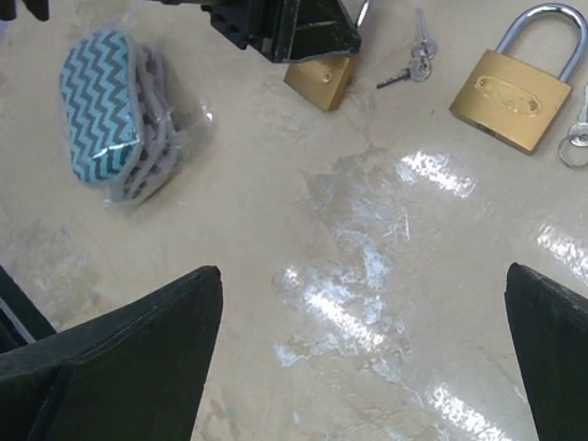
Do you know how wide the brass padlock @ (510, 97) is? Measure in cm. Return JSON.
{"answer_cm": 6.0}

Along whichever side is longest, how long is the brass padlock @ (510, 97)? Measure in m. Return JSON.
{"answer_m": 0.101}

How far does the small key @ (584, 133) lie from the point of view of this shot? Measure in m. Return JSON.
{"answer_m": 0.323}

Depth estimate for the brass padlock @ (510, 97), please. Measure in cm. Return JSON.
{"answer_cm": 33.1}

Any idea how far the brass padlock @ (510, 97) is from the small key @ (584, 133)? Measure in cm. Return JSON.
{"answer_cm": 5.4}

